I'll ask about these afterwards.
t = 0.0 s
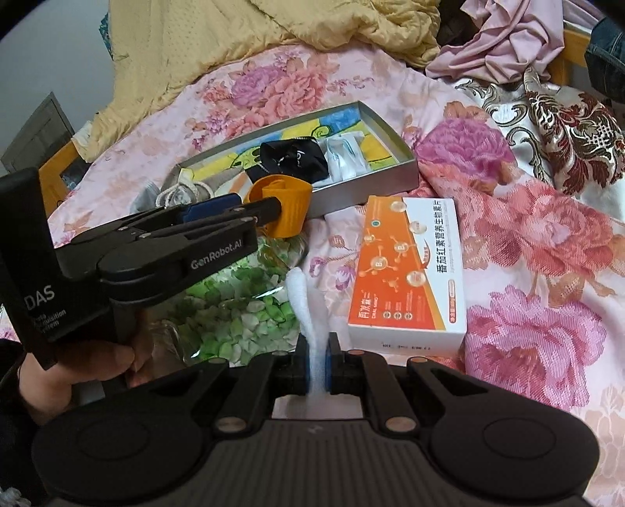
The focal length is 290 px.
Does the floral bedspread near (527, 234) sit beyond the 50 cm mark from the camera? No
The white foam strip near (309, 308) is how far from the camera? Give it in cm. 12.5 cm
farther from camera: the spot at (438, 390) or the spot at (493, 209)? The spot at (493, 209)
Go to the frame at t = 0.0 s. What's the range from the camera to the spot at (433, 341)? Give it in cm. 17.2 cm
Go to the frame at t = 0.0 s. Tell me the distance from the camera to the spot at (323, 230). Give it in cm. 29.1 cm
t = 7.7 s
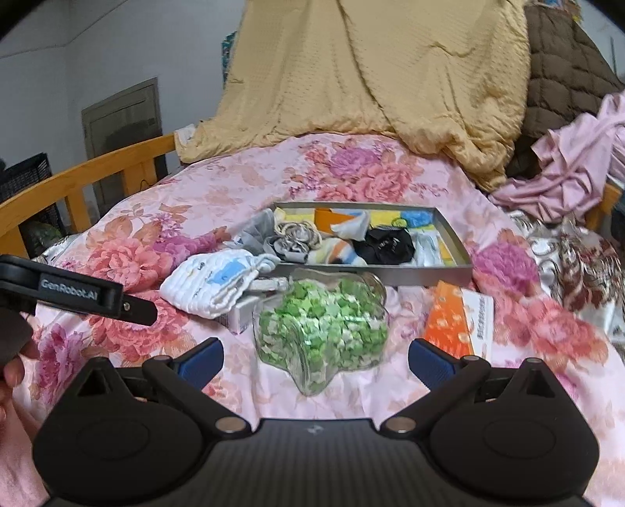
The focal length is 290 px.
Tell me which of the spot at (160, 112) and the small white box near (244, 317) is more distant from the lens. The spot at (160, 112)
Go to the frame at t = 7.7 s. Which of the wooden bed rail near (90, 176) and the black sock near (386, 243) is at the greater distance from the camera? The wooden bed rail
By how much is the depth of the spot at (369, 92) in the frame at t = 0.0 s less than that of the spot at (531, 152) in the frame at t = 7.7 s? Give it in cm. 12.1 cm
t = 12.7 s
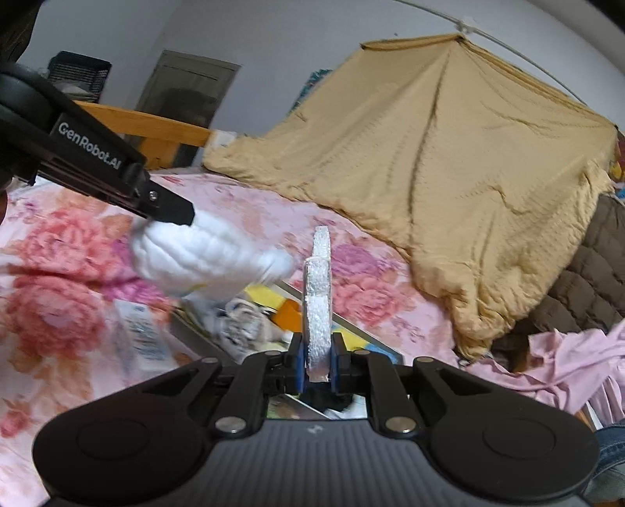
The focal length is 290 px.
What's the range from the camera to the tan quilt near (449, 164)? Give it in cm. 90.0 cm
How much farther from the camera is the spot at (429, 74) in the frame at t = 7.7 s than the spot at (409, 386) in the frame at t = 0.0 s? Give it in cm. 70.6 cm
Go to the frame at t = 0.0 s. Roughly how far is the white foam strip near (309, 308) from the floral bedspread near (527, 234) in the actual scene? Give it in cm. 19.6 cm
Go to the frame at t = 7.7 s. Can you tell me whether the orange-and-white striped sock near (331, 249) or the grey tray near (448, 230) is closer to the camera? The orange-and-white striped sock
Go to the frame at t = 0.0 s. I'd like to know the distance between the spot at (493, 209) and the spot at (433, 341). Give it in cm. 14.1 cm
